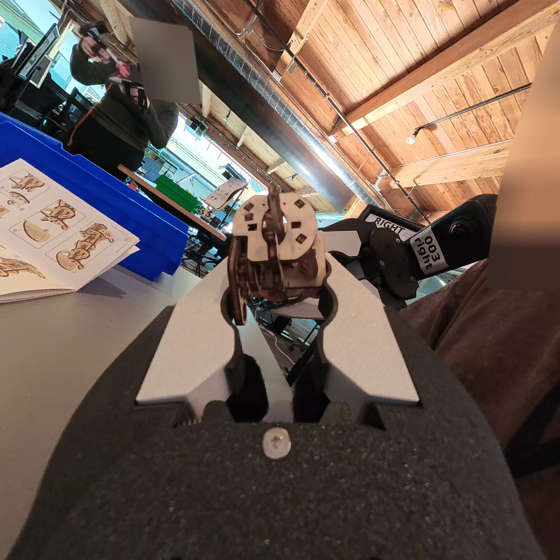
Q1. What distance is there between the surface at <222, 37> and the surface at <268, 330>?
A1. about 374.8 centimetres

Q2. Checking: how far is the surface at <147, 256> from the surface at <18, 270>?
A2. about 18.0 centimetres

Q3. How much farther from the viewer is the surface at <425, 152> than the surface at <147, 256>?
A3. about 312.1 centimetres

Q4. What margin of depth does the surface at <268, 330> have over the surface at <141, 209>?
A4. about 283.8 centimetres

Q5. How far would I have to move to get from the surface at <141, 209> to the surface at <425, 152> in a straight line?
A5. about 434.7 centimetres

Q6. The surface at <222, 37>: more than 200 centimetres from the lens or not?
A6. yes

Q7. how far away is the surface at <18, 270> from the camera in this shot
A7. about 21.6 centimetres

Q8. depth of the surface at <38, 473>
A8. about 11.3 centimetres

